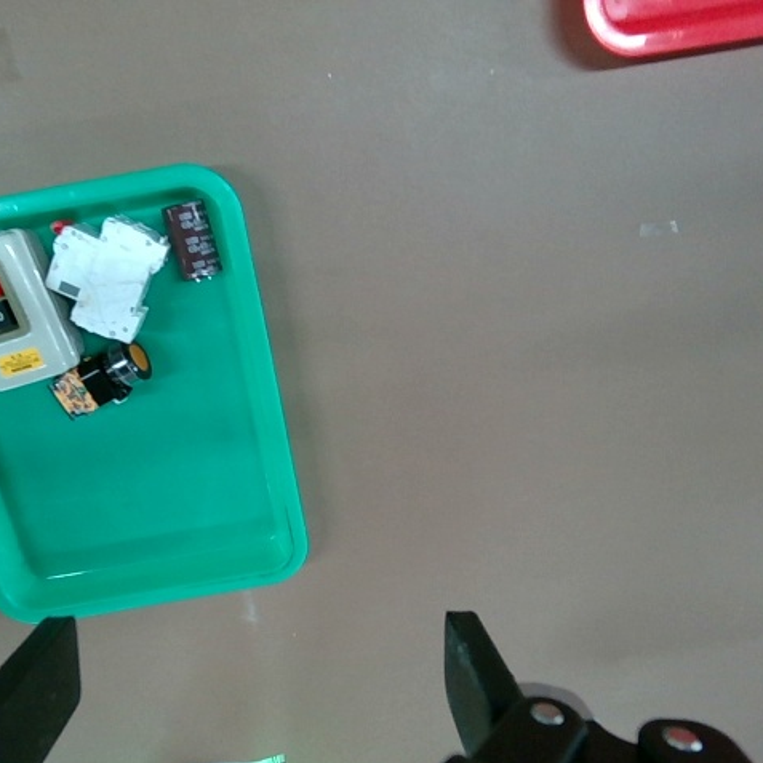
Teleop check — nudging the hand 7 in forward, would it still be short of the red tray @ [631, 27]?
yes

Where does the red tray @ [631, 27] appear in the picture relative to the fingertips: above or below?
above

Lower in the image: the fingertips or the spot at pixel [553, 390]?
the fingertips

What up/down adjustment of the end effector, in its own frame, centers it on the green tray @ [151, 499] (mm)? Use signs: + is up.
-58

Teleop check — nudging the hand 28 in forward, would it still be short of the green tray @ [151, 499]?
no

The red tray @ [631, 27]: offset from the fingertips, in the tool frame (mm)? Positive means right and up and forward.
223, 277, 261

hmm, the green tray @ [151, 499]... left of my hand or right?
left

